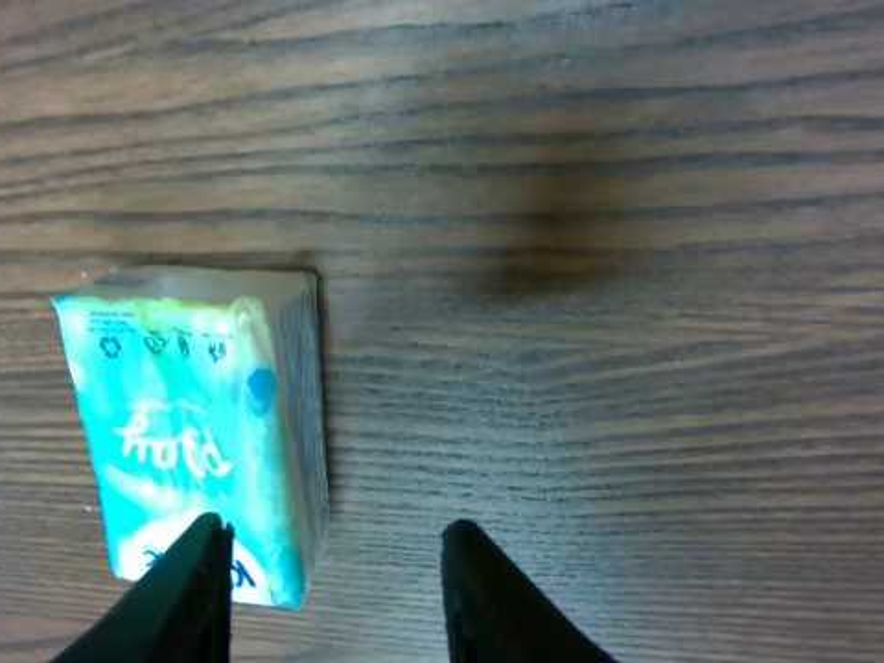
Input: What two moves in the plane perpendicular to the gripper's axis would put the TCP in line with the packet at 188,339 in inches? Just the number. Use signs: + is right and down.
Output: [-1.3, -0.8]
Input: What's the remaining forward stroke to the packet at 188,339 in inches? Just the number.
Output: 1.3
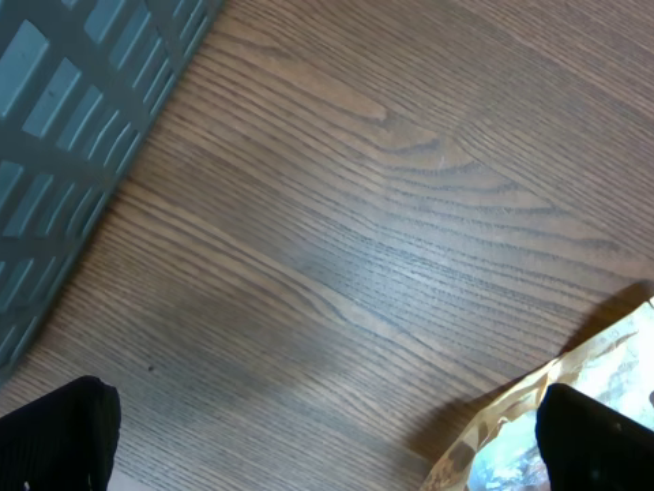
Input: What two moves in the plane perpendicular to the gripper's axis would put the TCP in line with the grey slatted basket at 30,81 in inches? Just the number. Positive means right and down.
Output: [-3.4, -2.3]
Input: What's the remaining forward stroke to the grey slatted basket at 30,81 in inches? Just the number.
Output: 2.7
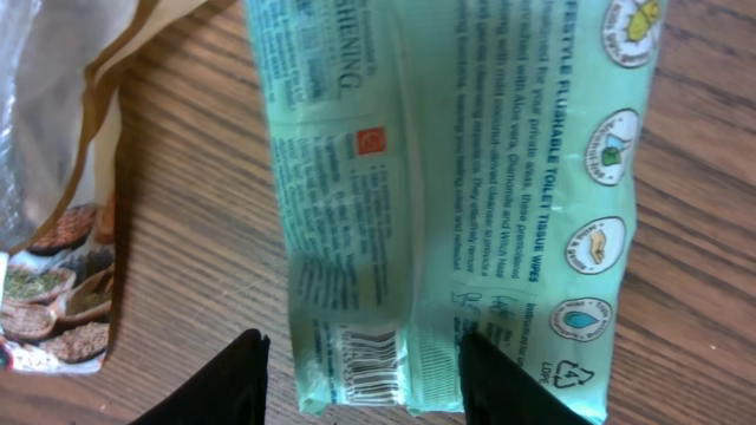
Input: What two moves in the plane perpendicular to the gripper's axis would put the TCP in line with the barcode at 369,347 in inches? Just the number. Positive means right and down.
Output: [+0.0, -0.2]
